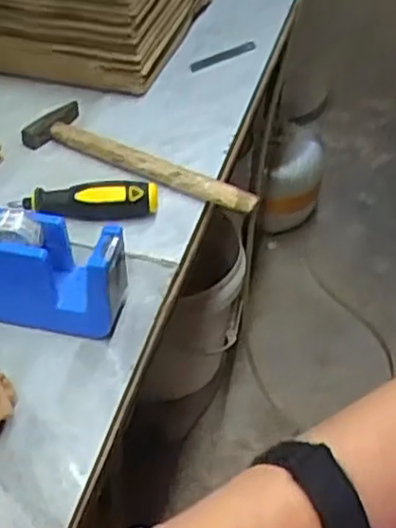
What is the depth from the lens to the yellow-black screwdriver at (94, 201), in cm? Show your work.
Edges: (12, 204), (158, 197)
Physical span across the view ~ 12.6 cm
Apparent span = sqrt((158 - 12)**2 + (204 - 197)**2) = 146 px
Focal length ~ 700 px
Depth = focal length * physical span / apparent span = 700 * 12.6 / 146 = 60.4 cm
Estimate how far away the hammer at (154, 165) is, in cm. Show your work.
Edges: (21, 129), (258, 202)
Physical span across the view ~ 23.3 cm
Apparent span = sqrt((258 - 21)**2 + (202 - 129)**2) = 248 px
Depth = focal length * physical span / apparent span = 700 * 23.3 / 248 = 65.8 cm
